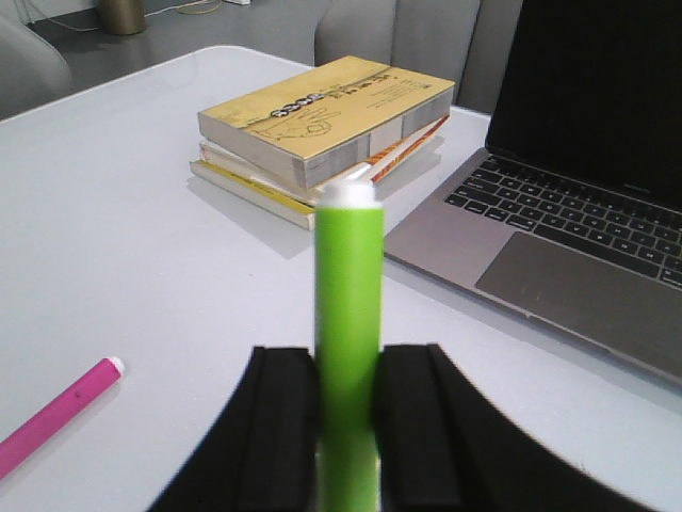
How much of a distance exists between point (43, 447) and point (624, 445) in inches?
12.83

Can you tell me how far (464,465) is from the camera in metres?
0.08

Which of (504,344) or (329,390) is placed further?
(504,344)

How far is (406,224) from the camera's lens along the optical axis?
17.49 inches

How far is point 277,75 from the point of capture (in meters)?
0.73

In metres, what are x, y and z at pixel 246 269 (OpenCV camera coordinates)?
(-0.071, 0.020, 0.412)

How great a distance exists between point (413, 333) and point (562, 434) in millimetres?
107

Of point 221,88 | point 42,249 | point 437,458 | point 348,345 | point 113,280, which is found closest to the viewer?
point 437,458

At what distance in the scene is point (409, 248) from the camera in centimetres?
42.1

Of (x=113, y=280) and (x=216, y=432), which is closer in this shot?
(x=216, y=432)

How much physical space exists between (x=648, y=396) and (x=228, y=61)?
665 millimetres

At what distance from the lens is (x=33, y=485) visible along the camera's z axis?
27.6 cm

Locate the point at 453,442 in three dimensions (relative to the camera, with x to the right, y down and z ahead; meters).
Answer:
(0.019, 0.032, 0.085)

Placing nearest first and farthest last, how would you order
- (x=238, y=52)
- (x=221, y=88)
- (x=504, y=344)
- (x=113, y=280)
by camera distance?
(x=504, y=344) → (x=113, y=280) → (x=221, y=88) → (x=238, y=52)

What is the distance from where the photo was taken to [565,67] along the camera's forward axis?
48.1cm

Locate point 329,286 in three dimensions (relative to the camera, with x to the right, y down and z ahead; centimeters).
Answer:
(-0.2, 0.8, 10.4)

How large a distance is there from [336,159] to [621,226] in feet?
0.81

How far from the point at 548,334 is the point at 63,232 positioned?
39.0cm

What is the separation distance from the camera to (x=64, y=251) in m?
0.42

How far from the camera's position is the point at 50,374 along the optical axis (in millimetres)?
331

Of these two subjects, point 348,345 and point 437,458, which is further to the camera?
point 348,345

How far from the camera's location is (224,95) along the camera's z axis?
673mm

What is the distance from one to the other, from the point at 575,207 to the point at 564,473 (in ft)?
1.44
